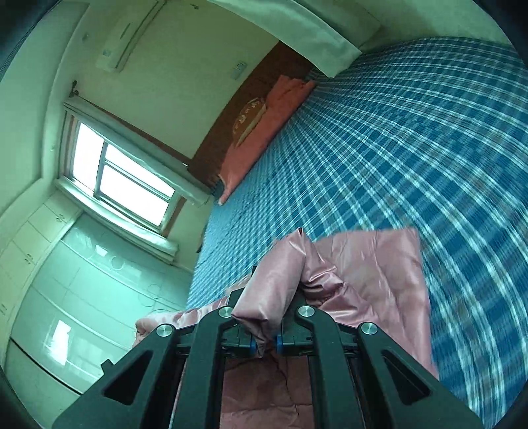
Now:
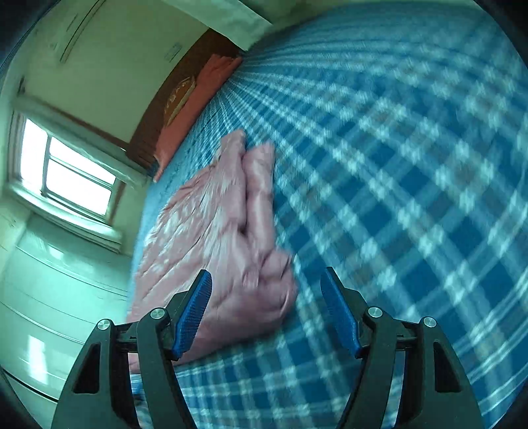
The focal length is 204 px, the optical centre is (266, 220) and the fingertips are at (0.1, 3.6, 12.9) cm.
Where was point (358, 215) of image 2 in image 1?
[497, 338]
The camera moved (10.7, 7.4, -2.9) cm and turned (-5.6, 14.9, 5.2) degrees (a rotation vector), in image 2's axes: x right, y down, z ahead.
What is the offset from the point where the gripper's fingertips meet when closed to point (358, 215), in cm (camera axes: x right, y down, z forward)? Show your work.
In image 1: (497, 338)
Lens distortion: too large to triangulate
Estimated depth: about 13.6 cm
Right of the camera: about 6.6 cm
Down from the camera: about -0.3 cm
Offset = (right, down, depth) - fingertips = (6.6, -0.3, 13.6) - (0.1, 3.6, 12.9) = (6.5, -3.9, 0.7) cm
Between the fingers? no
